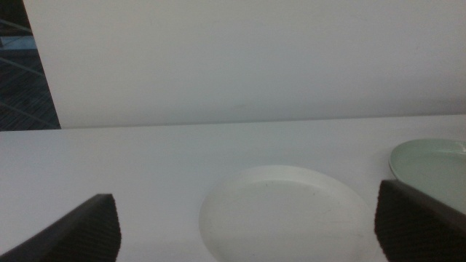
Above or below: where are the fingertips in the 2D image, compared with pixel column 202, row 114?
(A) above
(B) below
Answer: (B)
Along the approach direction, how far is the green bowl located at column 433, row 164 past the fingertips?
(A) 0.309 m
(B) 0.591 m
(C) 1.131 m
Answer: (A)
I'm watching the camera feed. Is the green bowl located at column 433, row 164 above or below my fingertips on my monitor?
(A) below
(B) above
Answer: (B)
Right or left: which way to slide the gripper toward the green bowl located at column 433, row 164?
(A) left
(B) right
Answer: (B)
